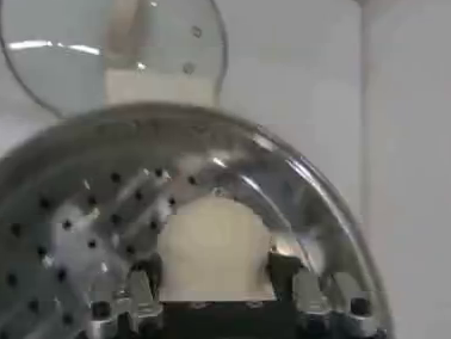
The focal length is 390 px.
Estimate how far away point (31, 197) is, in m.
0.271
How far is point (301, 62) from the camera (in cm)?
58.7
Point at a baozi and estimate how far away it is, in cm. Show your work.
Position in the image: (214, 248)
Edges: (158, 248), (270, 248)
Apparent span = 270 - 158 = 112 px
True span ≈ 6.0 cm
Depth = focal length × true span / apparent span = 390 × 6.0 / 112 = 20.9 cm
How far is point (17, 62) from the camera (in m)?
0.448
